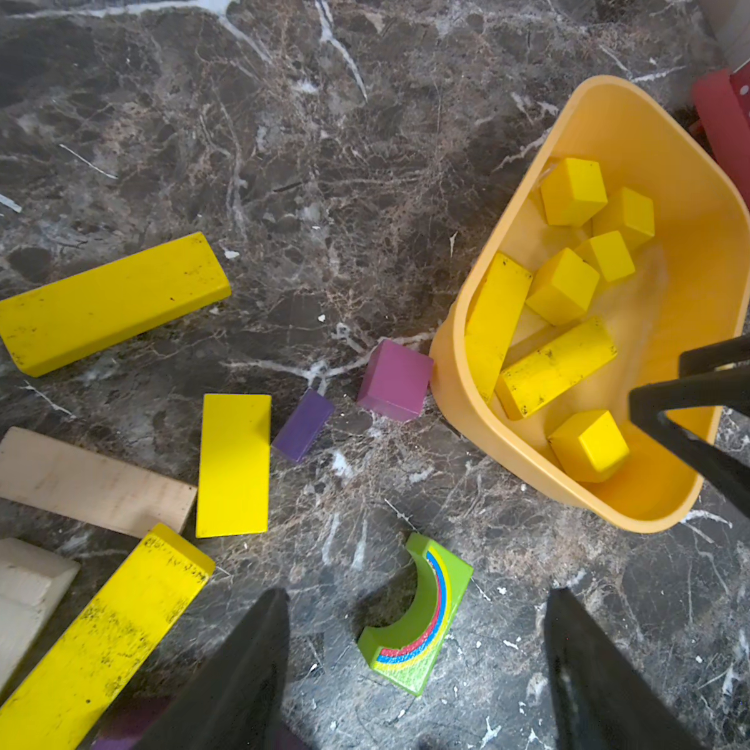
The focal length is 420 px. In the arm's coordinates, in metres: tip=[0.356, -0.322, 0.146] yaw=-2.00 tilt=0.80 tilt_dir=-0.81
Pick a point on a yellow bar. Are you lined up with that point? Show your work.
Yellow bar: pixel (99, 637)
Where the gripper would land if it went straight down: (324, 546)
Gap right in the picture ≈ -0.087 m
Gap up in the picture ≈ -0.024 m
Picture right, in the arm's axes = (cos(yaw), sin(yaw)) = (cos(-2.00), sin(-2.00)) = (-0.416, -0.909)
Picture up, in the arm's axes = (-sin(yaw), cos(yaw)) = (0.909, -0.416)
Move = gap right * picture right + gap up * picture up = -0.087 * (-0.416, -0.909) + (-0.024) * (0.909, -0.416) = (0.014, 0.089) m
New position = tip + move = (0.356, -0.322) + (0.014, 0.089) = (0.370, -0.233) m
Distance to move = sqrt(0.014^2 + 0.089^2) = 0.090 m
Lined up (within 0.02 m)? 0.090 >= 0.02, so no
